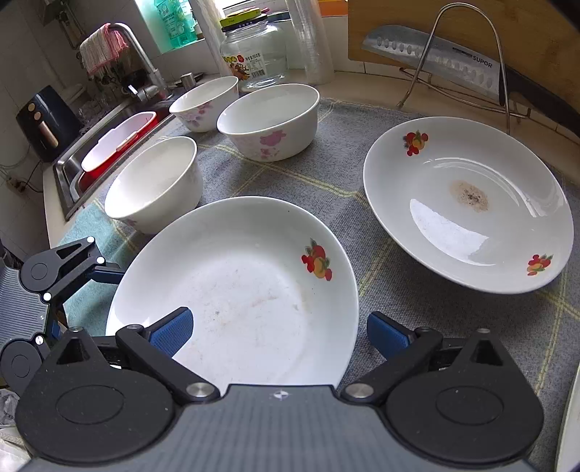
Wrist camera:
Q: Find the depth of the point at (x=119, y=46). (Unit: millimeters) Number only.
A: 459
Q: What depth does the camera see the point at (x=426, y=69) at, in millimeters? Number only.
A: 227
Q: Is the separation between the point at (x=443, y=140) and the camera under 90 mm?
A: No
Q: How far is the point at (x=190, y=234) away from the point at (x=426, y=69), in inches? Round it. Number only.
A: 12
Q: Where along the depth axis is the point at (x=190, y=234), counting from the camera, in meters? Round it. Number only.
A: 0.21
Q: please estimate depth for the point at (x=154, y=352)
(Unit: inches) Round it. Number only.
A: 3
